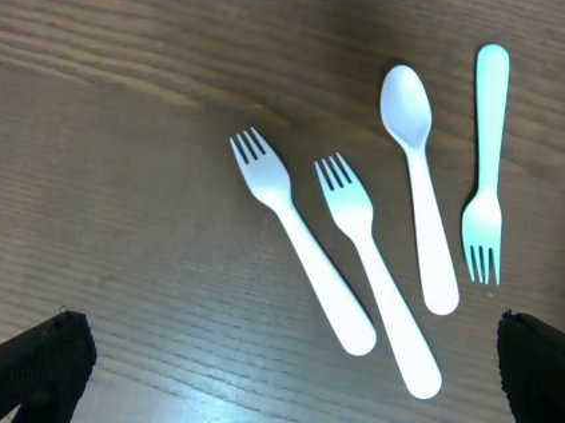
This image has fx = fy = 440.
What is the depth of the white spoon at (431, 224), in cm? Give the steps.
Actual size ≈ 16.2 cm
Edge pixels: (395, 67), (452, 312)
Size in pixels = sqrt((452 - 395)^2 + (312 - 67)^2) = 252 px
Distance from the camera = focal length * actual size / size in pixels = 440 * 16.2 / 252 = 28.3 cm
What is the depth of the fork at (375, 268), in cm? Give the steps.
Actual size ≈ 16.3 cm
Edge pixels: (330, 156), (428, 398)
Size in pixels = sqrt((428 - 330)^2 + (398 - 156)^2) = 261 px
Distance from the camera = focal length * actual size / size in pixels = 440 * 16.3 / 261 = 27.5 cm
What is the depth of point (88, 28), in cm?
29.7
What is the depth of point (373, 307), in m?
0.274
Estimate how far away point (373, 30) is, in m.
0.301
